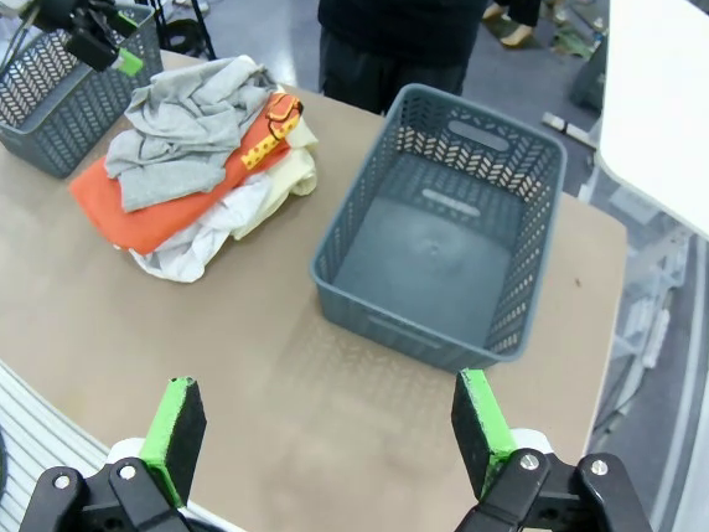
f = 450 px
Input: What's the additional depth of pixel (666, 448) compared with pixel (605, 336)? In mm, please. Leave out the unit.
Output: 759
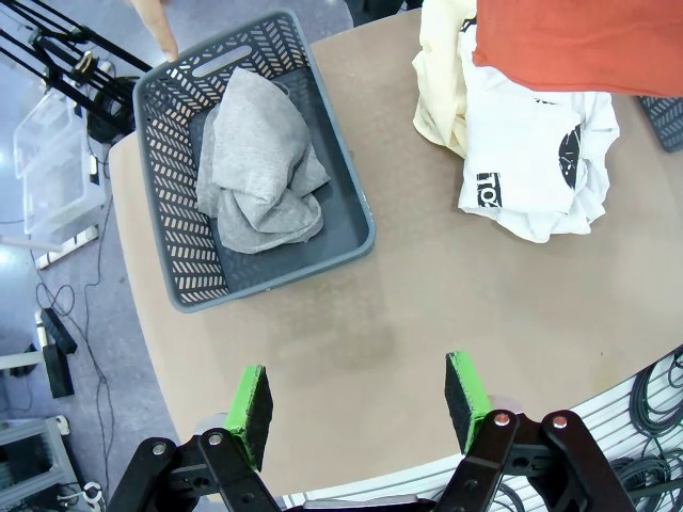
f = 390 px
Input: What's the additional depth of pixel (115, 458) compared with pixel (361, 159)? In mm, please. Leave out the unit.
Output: 1003
